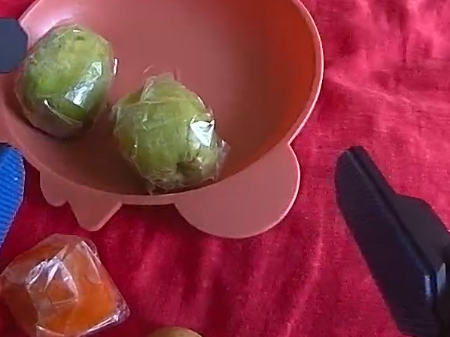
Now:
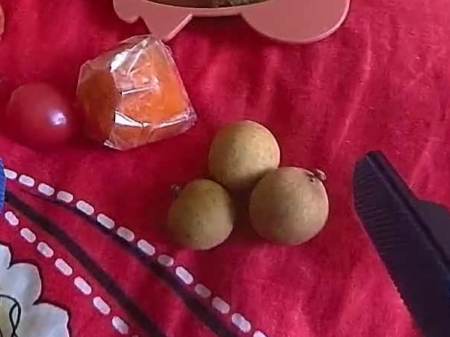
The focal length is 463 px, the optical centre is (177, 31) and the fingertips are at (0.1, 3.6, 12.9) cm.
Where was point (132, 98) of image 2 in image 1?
[51, 314]
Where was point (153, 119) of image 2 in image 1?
[77, 329]
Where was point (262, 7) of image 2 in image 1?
[198, 195]
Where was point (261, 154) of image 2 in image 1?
out of view
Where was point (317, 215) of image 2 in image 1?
out of view
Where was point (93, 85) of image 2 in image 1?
[13, 295]
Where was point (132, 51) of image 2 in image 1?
[50, 263]
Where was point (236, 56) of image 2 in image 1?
[173, 245]
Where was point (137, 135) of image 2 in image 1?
out of view
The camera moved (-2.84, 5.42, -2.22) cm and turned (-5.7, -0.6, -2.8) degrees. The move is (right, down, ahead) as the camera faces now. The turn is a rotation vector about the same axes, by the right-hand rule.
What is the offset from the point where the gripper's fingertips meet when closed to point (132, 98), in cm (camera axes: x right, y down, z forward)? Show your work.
Same point in image 1: (51, 314)
Lens distortion: too large to triangulate
Depth by eye ~ 15.7 cm
Right of the camera = (x - centre x) * depth / focal length = (132 - 177) * 15.7 / 463 = -1.5 cm
Down from the camera = (y - centre y) * depth / focal length = (98 - 31) * 15.7 / 463 = 2.3 cm
From the fingertips = (right, down, depth) - fingertips = (-1.5, 2.3, 15.7) - (0.1, 3.6, 12.9) = (-1.6, -1.3, 2.8) cm
Between the fingers? no
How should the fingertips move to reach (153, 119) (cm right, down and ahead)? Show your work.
Same point in image 1: (77, 329)
Lens distortion: too large to triangulate
Depth by eye ~ 16.1 cm
Right of the camera = (x - centre x) * depth / focal length = (153 - 177) * 16.1 / 463 = -0.8 cm
Down from the camera = (y - centre y) * depth / focal length = (119 - 31) * 16.1 / 463 = 3.1 cm
From the fingertips = (right, down, depth) - fingertips = (-0.8, 3.1, 16.1) - (0.1, 3.6, 12.9) = (-0.9, -0.5, 3.2) cm
Between the fingers? no
